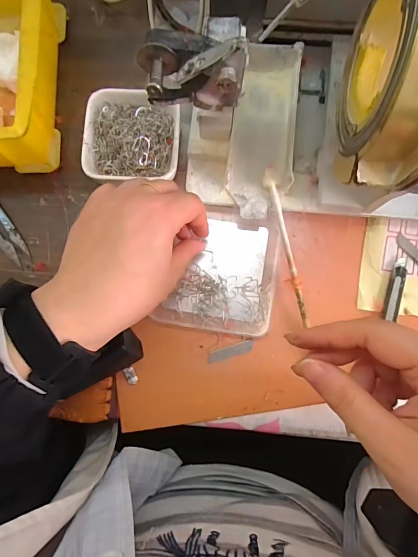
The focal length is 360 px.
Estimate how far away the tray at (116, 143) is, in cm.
31.6
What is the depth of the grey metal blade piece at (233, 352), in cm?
30.5
